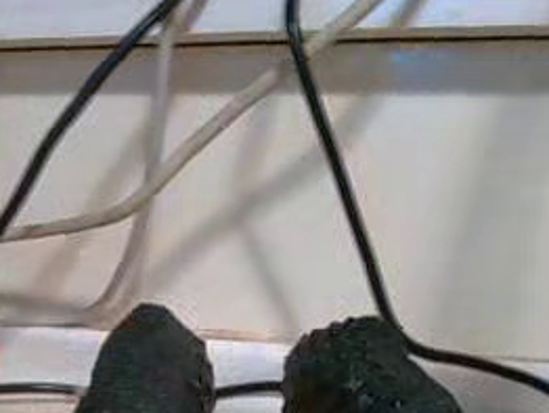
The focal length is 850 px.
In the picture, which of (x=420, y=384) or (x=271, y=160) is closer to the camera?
(x=420, y=384)

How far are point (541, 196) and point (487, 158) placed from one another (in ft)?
0.109

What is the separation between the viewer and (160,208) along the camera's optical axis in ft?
1.587

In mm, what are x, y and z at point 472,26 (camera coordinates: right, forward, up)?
(92, 416, 84)

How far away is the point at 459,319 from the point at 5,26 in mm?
294

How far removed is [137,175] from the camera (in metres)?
0.483

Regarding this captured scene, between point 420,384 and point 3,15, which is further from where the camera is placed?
point 3,15

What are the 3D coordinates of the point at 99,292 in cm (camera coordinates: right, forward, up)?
(-10.6, 49.5, -5.1)

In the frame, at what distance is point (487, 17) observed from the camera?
412 mm

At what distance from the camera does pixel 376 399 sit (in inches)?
3.14

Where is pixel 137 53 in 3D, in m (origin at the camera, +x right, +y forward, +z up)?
(-0.077, 0.470, 0.084)

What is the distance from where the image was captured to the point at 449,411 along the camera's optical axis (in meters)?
0.079

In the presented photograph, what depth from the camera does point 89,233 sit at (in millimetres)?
493

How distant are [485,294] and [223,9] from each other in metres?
0.200

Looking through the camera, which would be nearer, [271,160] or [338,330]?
[338,330]

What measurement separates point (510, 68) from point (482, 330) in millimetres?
135

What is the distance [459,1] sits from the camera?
41.3 centimetres

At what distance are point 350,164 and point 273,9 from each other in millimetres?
91

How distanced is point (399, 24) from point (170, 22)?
110 mm

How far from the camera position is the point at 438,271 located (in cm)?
45.4

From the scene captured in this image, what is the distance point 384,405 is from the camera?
7.8 centimetres
